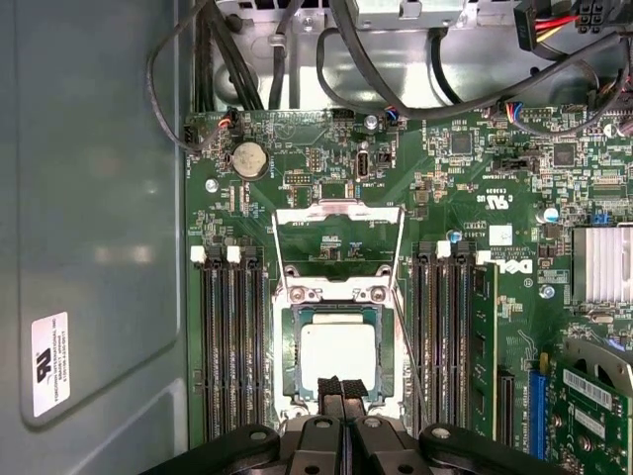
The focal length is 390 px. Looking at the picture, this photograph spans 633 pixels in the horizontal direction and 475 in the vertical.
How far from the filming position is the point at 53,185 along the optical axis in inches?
5.05

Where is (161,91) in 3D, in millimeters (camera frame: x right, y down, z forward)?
(-84, -82, 210)

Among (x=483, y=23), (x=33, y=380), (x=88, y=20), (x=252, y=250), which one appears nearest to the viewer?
(x=33, y=380)

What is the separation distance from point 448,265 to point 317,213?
0.080m

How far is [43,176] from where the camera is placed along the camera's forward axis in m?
0.124

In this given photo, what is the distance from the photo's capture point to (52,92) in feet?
0.420

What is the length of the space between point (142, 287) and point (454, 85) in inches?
8.33

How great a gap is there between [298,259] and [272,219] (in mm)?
29

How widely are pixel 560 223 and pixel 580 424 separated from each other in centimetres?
10.6

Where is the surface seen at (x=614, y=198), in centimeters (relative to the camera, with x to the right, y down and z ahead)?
(17.0, -2.5, 22.1)

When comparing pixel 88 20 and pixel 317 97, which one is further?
pixel 317 97

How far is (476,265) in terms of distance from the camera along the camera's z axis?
8.43 inches

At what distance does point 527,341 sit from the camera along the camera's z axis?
0.738ft

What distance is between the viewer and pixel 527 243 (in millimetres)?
224

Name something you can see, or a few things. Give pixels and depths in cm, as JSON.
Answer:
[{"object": "cpu cover", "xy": [337, 212], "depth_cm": 22.2}, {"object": "grey case wall", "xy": [90, 197], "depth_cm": 14.8}]

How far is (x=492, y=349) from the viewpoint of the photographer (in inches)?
7.68

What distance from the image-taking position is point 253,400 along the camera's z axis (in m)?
0.232
